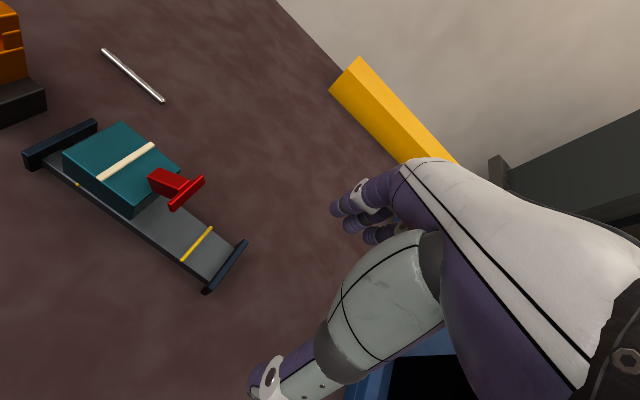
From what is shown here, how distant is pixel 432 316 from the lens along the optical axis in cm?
7.6

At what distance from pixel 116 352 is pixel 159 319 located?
0.040 metres

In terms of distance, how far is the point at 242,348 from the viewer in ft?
1.040

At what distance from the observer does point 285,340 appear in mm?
349

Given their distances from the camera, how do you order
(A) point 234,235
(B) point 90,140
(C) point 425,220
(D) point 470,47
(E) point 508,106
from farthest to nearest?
(E) point 508,106
(D) point 470,47
(A) point 234,235
(B) point 90,140
(C) point 425,220

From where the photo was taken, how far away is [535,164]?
5.062 feet

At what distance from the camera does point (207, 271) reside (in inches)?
12.36

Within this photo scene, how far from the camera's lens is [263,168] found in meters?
0.442

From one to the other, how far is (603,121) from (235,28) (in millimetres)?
2027

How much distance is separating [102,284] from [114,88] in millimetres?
240

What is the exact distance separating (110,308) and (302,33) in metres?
0.671

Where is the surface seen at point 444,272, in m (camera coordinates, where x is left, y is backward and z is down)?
(-0.030, -0.070, 0.018)

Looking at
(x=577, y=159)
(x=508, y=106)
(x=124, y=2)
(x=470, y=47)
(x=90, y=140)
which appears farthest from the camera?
(x=508, y=106)

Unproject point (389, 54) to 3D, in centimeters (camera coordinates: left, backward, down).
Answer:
(-43.0, -177.5, -89.9)

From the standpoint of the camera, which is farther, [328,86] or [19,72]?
[328,86]

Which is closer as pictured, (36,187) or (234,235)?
(36,187)

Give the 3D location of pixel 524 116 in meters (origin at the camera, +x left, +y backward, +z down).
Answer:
(-1.225, -1.719, -0.500)

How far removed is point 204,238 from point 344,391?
0.261m

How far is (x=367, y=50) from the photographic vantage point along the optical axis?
5.927 feet

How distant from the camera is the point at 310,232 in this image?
1.455ft

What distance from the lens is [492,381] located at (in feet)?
0.180

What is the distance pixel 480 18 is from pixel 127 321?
1.925 meters

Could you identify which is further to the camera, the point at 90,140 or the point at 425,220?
the point at 90,140
